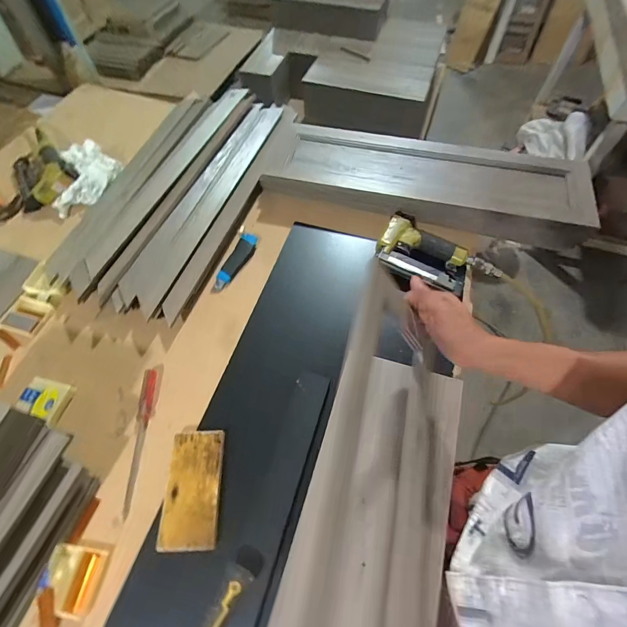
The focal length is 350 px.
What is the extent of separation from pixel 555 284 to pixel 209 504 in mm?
2003

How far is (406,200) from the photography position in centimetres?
73.5

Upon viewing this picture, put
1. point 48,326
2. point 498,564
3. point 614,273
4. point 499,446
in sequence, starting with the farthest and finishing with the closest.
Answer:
point 614,273 → point 499,446 → point 48,326 → point 498,564

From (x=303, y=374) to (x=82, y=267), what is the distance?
458 millimetres

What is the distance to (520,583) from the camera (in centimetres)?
27.9

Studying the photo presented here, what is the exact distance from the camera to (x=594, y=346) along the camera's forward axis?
1.736 m

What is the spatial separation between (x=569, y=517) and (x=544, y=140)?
7.426 ft

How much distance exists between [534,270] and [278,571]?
188.3cm

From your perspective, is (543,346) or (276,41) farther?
(276,41)

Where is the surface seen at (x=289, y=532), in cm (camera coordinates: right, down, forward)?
(-3.3, 30.9, 49.6)

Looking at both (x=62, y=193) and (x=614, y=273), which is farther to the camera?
(x=614, y=273)

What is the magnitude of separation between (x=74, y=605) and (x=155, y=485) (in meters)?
0.156

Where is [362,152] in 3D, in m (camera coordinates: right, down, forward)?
(0.113, -0.371, 0.810)

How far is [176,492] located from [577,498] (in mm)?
477

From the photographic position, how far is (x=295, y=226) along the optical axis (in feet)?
2.553

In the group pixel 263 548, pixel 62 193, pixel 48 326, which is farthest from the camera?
pixel 62 193

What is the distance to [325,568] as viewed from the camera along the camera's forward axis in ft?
1.501

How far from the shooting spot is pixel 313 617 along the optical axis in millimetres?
438

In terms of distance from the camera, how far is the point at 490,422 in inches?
51.26

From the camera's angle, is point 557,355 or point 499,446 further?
point 499,446

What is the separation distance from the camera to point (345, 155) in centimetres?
81.2

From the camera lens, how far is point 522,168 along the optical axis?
2.570 ft

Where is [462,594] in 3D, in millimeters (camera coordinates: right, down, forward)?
(151, 284, 356)
